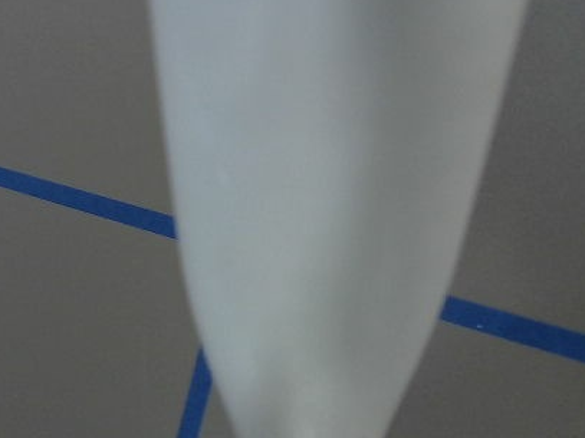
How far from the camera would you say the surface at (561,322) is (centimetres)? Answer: About 25.3 centimetres
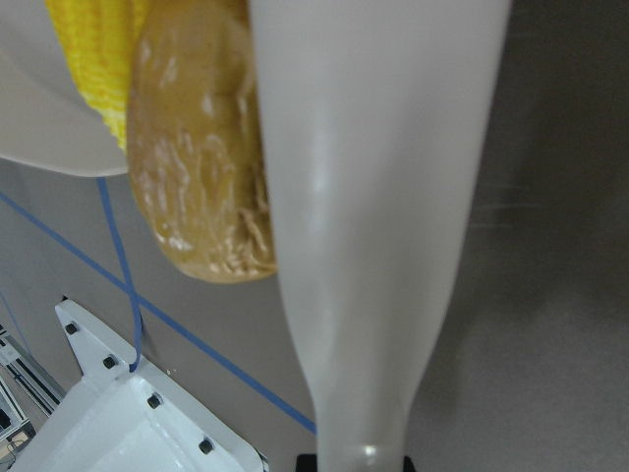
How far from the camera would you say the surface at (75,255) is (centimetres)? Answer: About 37.2 centimetres
